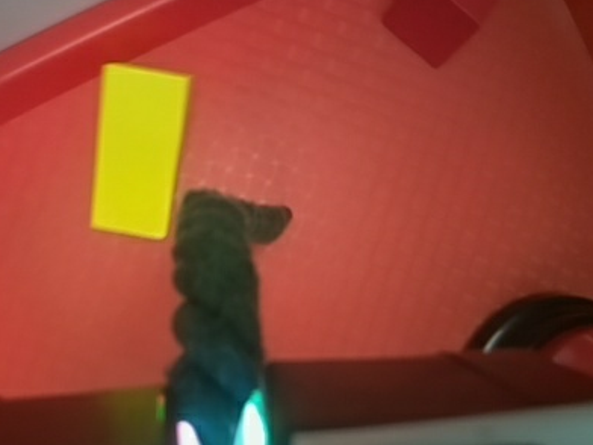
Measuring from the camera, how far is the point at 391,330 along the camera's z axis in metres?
0.214

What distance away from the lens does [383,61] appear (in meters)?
0.214

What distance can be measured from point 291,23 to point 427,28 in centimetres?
5.5

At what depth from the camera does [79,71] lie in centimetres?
18.0

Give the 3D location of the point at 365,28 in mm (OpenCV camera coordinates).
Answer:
(29, -80, 213)

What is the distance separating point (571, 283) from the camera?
23.4 centimetres

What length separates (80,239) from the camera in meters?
0.185

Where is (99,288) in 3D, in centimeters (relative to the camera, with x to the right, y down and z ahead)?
(-7.7, 2.5, 18.7)

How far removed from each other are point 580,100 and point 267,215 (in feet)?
0.496

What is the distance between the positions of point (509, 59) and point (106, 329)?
0.670ft

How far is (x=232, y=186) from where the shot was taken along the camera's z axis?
0.199 meters

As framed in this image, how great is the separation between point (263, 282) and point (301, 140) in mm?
59

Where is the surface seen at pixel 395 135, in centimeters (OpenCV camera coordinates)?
(4.1, -3.6, 21.5)

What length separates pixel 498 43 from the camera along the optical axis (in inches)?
8.90

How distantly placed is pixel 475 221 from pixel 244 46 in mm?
122

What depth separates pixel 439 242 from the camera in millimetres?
219

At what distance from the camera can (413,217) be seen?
0.217 meters

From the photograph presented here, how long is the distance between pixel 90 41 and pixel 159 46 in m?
0.029
